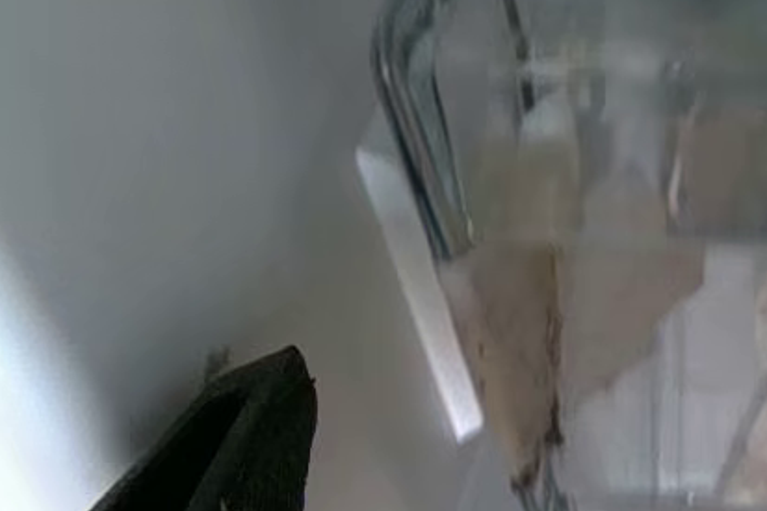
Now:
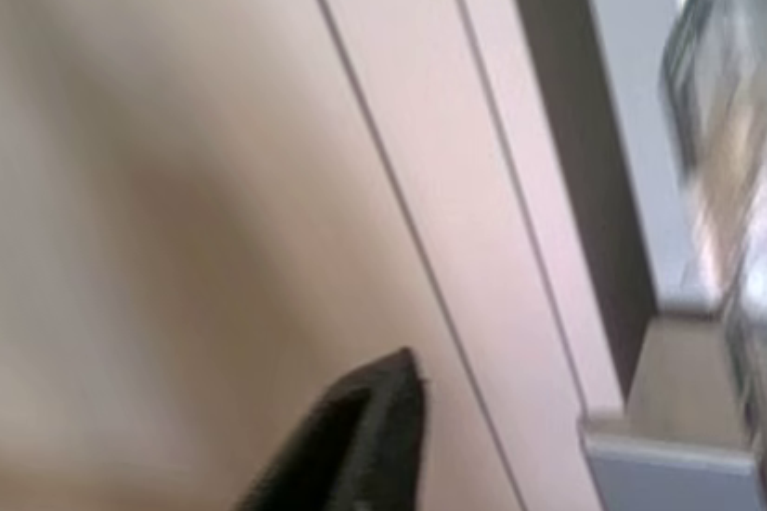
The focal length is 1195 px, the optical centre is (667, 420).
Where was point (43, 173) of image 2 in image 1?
out of view
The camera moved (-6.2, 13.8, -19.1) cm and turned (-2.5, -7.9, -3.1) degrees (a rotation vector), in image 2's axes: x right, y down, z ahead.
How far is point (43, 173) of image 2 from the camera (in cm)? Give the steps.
Match in image 1: out of view, so can't triangulate
Estimated depth ~ 50.6 cm
